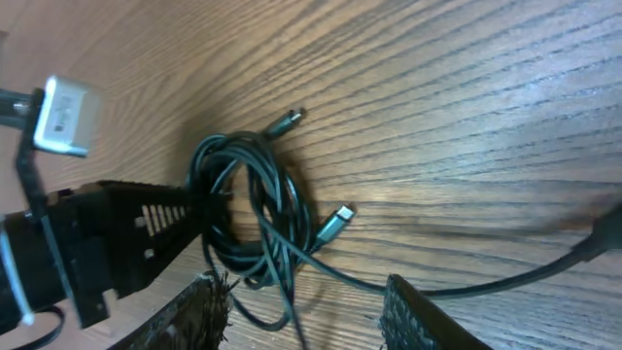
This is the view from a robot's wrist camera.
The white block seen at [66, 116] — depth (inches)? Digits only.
6.7
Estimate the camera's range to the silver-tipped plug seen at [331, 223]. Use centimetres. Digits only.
19.0
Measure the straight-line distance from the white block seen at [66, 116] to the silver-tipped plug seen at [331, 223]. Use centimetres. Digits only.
15.9
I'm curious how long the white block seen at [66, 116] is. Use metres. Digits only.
0.041
